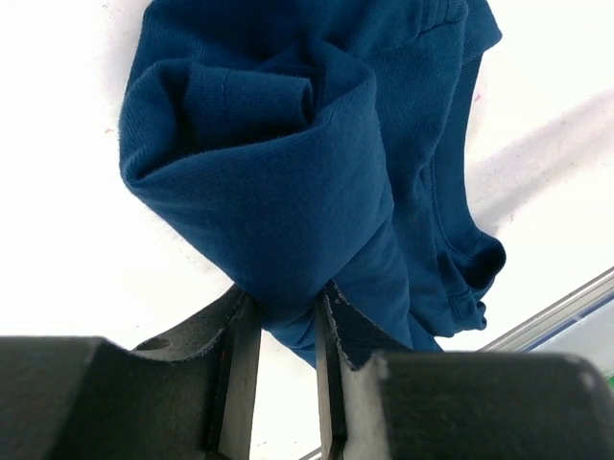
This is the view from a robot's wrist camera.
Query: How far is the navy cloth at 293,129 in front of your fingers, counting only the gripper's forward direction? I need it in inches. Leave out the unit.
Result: 0.2
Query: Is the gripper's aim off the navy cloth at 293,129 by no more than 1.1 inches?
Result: No
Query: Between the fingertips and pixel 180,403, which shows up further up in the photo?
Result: The fingertips
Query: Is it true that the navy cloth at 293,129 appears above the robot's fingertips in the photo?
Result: Yes
